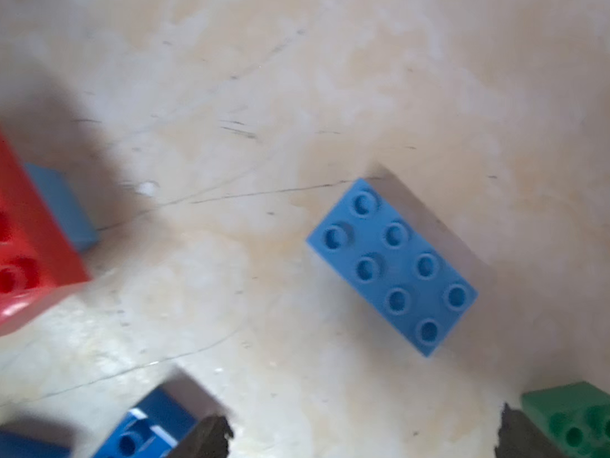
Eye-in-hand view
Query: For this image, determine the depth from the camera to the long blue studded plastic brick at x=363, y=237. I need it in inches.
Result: about 5.6 inches
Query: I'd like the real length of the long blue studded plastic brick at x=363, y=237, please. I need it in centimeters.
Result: about 6.3 centimeters
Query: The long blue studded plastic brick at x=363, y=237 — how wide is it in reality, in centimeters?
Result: about 3.1 centimeters
